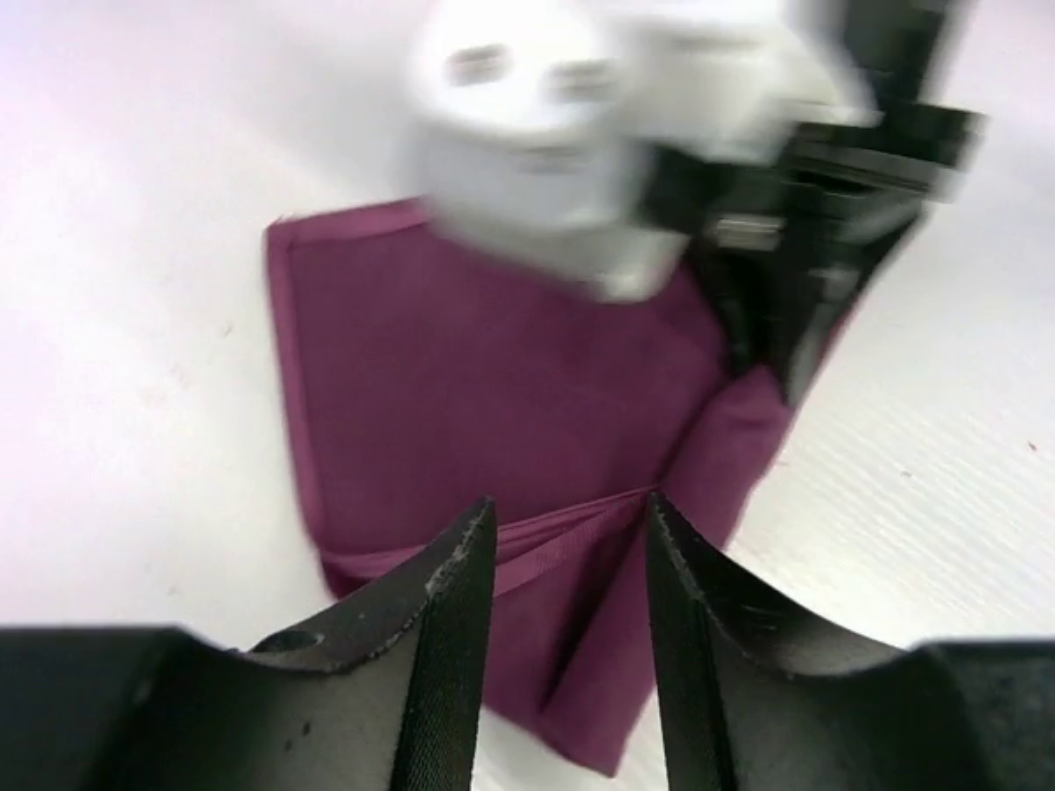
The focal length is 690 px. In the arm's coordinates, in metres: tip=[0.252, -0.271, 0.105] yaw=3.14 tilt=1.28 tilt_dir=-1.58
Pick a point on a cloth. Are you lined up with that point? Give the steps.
Cloth: pixel (451, 378)
Going straight down, the gripper lands at: (563, 585)
Gap right in the image: about -0.043 m
Gap up in the image: about 0.077 m
Image right, in the arm's axes = (cos(yaw), sin(yaw)) = (cos(3.14), sin(3.14)) = (-1.000, 0.002)
Image up, in the arm's axes = (-sin(yaw), cos(yaw)) = (-0.002, -1.000)
Move = gap right * image right + gap up * image up = -0.043 * (-1.000, 0.002) + 0.077 * (-0.002, -1.000) = (0.043, -0.077) m
Target = tip + move = (0.252, -0.271) + (0.043, -0.077) = (0.295, -0.348) m
Length of the move = sqrt(0.043^2 + (-0.077)^2) = 0.088 m
Lined up (within 0.02 m)? 0.088 >= 0.02, so no
